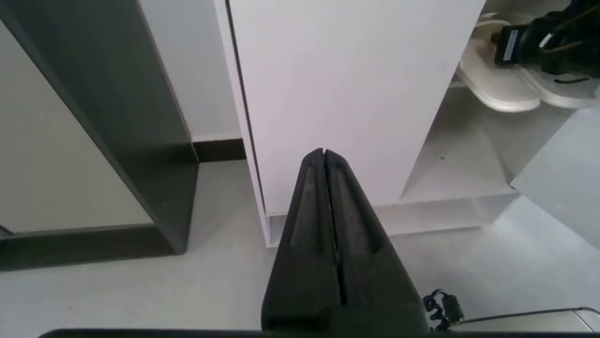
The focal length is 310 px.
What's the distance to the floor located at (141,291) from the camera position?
18.5in

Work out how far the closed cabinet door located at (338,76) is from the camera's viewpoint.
10.5in

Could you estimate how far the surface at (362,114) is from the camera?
12.0in

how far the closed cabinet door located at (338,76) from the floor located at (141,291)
17.2in

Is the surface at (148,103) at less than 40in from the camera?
Yes

